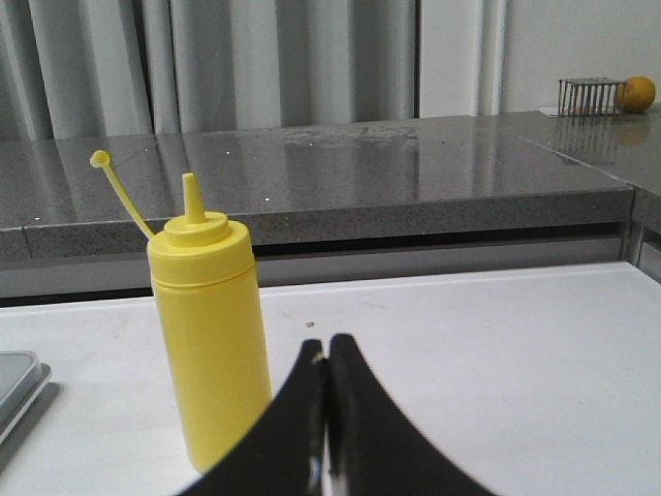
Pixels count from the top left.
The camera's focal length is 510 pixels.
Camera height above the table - 272 millimeters
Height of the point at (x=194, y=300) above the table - 136 millimeters
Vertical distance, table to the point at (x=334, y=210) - 93 millimeters
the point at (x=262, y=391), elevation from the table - 62 millimeters
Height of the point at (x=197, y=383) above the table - 78 millimeters
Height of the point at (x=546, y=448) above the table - 0 millimeters
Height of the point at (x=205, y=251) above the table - 164 millimeters
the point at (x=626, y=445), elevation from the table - 0 millimeters
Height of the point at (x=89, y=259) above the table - 47 millimeters
